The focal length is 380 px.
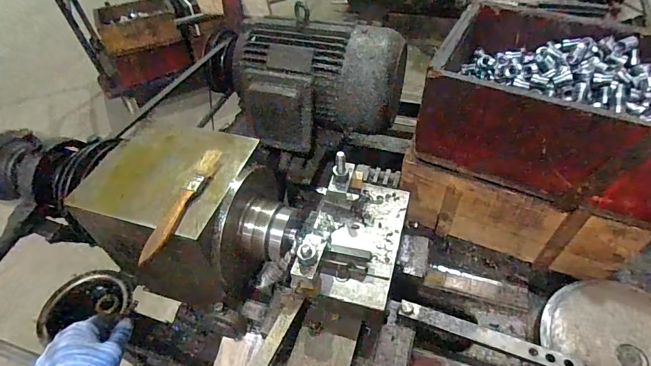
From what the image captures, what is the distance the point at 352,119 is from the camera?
26.46 inches

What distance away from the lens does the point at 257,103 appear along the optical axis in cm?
65.4

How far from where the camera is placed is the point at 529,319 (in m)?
0.498

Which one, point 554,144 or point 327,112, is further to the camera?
point 327,112

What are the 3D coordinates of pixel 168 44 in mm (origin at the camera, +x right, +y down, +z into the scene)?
(-862, -764, 2115)

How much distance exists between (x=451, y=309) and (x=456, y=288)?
0.110 feet

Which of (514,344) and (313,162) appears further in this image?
(313,162)

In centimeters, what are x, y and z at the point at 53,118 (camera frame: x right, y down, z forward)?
(-157.2, -37.5, 222.3)

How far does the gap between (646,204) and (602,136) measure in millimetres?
123

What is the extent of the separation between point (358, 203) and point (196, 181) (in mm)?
213

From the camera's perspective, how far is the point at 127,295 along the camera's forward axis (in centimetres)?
61.9

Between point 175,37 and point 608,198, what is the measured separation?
2166 mm

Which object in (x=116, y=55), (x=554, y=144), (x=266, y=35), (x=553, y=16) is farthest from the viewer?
(x=116, y=55)

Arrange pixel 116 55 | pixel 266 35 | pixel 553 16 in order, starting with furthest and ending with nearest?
pixel 116 55 → pixel 266 35 → pixel 553 16

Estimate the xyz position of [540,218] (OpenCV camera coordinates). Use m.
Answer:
(0.327, 0.055, 0.585)

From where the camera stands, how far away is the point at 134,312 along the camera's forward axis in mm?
618

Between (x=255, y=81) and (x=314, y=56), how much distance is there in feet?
0.357

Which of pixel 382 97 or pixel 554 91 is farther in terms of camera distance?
pixel 382 97

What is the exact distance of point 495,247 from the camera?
0.672 meters

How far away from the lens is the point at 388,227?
498 millimetres

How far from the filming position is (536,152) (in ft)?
1.690

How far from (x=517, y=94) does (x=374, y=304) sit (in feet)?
1.025

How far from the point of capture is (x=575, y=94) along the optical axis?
531 millimetres
